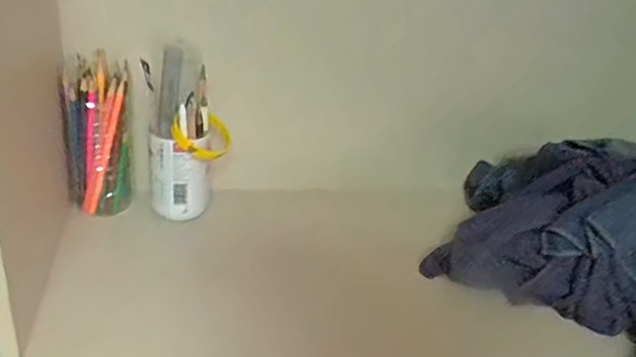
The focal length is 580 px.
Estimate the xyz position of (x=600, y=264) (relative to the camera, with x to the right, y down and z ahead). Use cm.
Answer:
(26.4, 8.1, 54.5)

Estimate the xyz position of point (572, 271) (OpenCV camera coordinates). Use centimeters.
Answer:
(24.4, 8.9, 55.9)

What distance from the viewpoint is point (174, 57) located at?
2.031ft

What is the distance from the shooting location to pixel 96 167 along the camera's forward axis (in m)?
0.64

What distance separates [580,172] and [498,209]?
0.318ft

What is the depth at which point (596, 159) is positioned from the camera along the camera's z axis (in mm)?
607

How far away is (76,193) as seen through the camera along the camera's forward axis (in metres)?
0.68

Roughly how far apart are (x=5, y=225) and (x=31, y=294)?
86 mm

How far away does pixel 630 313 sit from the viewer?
0.53 metres

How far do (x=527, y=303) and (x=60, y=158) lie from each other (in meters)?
0.53

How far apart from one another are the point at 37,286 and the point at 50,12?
1.008ft

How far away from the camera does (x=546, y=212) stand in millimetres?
574

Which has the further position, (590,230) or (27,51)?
(27,51)

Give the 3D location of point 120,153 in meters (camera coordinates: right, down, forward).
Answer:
(-0.219, -0.028, 0.649)

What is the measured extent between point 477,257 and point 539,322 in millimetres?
91

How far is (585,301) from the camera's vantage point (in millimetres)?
556

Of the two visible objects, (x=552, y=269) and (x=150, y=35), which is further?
(x=150, y=35)

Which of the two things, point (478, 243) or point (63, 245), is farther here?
point (63, 245)

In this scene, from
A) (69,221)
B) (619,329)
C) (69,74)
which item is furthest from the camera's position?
(69,221)

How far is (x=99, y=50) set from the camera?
640 mm

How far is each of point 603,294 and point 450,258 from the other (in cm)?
14.5

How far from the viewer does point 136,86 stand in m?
0.65

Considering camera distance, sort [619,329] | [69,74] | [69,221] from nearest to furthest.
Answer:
[619,329] → [69,74] → [69,221]
